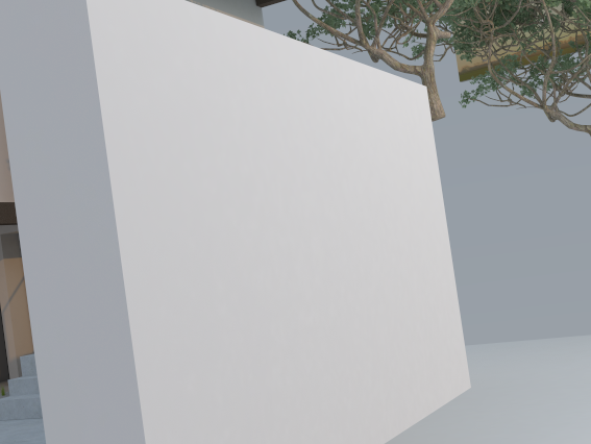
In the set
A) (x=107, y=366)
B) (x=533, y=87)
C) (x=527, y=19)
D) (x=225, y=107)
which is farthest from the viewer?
(x=533, y=87)

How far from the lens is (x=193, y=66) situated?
4.11 meters

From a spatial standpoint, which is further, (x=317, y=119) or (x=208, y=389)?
(x=317, y=119)

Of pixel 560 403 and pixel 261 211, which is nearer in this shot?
pixel 261 211

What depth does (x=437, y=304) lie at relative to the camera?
6705 millimetres

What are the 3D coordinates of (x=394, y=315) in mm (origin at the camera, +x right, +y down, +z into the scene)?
(630, 596, 5902)

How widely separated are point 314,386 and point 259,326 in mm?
616

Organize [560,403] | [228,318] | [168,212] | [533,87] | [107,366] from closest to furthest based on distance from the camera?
[107,366], [168,212], [228,318], [560,403], [533,87]

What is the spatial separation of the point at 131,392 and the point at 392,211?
310 cm

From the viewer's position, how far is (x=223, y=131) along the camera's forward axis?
4272mm

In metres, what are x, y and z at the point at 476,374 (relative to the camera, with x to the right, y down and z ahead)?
(2.41, 2.03, 12.34)

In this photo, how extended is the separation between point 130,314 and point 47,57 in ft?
3.47

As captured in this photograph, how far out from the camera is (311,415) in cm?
464

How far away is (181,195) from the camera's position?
3.87m

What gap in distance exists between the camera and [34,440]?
661 centimetres

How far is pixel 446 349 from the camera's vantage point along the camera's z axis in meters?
6.75

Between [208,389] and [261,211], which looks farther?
[261,211]

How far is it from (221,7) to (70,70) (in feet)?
32.3

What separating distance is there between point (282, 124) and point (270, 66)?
0.31m

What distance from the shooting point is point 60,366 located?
3561 millimetres

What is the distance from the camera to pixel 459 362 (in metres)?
6.97

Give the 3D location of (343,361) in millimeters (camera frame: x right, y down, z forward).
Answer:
(264, 770, 5095)

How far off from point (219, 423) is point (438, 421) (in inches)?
232
